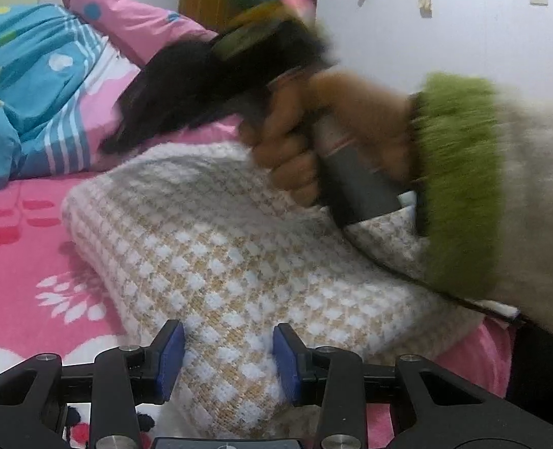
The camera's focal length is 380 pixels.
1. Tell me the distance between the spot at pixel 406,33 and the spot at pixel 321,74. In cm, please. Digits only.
178.7
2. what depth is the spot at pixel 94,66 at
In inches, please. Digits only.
28.4
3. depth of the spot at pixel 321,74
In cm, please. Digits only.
21.0
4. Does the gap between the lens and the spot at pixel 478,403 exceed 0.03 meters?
Yes
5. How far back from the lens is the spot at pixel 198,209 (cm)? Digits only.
19.8
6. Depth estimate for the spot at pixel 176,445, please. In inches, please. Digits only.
2.4
